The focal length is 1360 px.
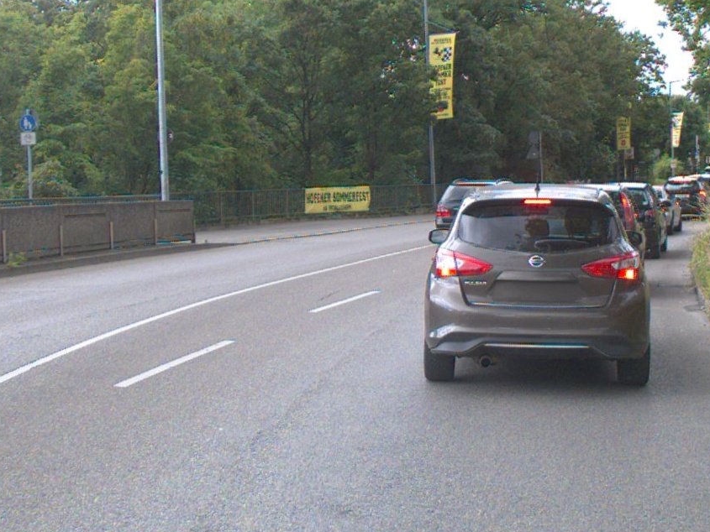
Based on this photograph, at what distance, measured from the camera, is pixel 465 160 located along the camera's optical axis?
6468cm

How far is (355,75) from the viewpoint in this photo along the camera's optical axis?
58846mm

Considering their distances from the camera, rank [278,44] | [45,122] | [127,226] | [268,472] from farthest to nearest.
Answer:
1. [278,44]
2. [45,122]
3. [127,226]
4. [268,472]

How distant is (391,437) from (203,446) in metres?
1.16

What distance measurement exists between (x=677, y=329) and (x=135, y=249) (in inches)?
597

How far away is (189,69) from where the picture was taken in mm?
45281

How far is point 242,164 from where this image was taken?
4885 centimetres

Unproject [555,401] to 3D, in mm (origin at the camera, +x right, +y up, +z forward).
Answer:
(1448, -932, 9789)

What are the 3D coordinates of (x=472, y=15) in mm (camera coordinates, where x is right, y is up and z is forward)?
(5806, 11831, 66528)

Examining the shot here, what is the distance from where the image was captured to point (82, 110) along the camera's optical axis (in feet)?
135

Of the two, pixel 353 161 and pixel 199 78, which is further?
pixel 353 161

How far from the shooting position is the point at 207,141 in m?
46.3

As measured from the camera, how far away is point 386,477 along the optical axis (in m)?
7.39

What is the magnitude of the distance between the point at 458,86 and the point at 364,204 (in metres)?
14.1

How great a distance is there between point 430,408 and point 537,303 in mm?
1239

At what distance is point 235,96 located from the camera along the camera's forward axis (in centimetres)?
5485

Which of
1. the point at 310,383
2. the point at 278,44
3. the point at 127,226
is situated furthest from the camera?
the point at 278,44

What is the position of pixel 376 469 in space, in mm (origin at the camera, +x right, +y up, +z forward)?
(123, -1064, 7515)

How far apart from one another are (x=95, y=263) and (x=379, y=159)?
33.2 metres

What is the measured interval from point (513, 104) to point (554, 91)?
874 cm

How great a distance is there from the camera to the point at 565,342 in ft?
32.8

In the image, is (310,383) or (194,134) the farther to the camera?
(194,134)

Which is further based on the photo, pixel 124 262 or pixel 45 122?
pixel 45 122
